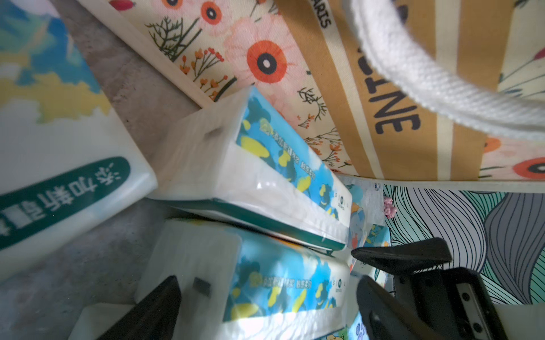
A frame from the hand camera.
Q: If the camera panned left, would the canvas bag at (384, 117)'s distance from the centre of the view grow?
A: yes
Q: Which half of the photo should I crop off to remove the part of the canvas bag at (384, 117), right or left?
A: right
